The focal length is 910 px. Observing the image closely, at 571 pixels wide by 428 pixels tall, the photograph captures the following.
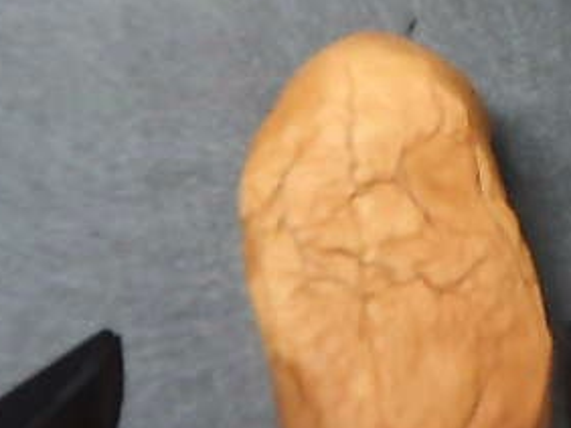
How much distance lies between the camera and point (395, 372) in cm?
14.6

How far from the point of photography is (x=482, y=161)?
0.506 ft

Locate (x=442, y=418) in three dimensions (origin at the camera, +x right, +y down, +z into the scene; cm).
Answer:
(2.4, 3.2, 14.4)

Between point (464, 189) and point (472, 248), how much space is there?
0.01 metres

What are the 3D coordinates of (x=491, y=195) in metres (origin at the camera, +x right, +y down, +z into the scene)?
(0.035, -0.003, 0.152)

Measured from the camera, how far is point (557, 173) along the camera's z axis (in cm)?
19.7

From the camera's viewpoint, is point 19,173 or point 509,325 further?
point 19,173

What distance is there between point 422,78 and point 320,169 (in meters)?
0.02

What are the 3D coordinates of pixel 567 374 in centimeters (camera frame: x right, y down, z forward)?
(3.7, 2.1, 11.8)

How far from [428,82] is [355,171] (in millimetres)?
21

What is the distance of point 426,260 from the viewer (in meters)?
0.15

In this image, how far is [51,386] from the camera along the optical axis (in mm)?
107

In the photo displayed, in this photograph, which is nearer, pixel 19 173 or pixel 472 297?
pixel 472 297

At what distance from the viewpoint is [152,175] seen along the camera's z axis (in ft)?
0.66

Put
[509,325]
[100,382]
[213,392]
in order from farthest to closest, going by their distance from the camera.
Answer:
[213,392] → [509,325] → [100,382]

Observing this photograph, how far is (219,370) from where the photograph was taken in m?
0.19

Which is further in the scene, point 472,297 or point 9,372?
point 9,372

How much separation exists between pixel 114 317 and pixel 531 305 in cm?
9.0

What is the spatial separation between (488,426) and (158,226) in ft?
0.28

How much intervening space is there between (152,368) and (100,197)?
0.125ft

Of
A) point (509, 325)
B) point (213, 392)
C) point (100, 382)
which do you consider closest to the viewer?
point (100, 382)

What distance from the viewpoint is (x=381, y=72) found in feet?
0.52

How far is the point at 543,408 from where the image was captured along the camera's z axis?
14.4 centimetres
